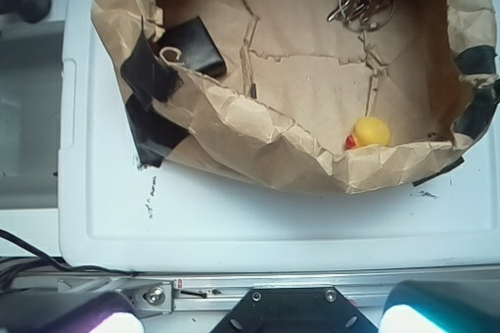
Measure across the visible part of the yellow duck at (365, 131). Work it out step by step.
Real size ≈ 3.2 cm
Edges: (353, 133), (389, 129)
Size in the image = √((389 − 353)² + (133 − 129)²) = 36 px
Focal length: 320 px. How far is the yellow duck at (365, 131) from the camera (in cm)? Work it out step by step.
Distance from the camera = focal length × real size ÷ size in the image = 320 × 3.2 ÷ 36 = 28.4 cm
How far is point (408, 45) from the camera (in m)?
0.282
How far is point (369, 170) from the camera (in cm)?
18.6
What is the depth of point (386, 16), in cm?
28.3
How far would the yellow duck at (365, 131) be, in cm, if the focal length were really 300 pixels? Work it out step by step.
Distance from the camera = focal length × real size ÷ size in the image = 300 × 3.2 ÷ 36 = 26.7 cm
